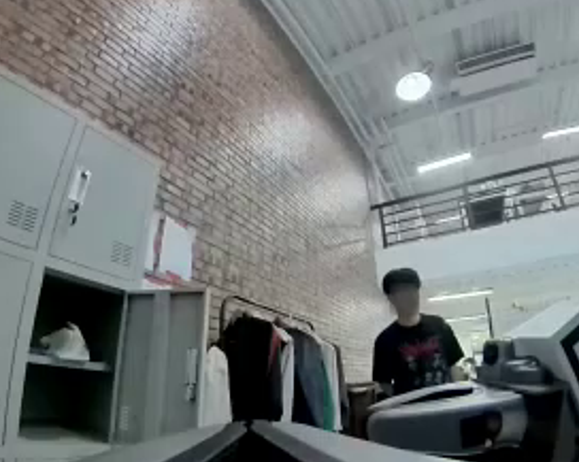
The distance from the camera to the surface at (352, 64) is 475 cm.
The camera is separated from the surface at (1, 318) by 50 cm.
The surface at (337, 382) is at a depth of 180 cm.
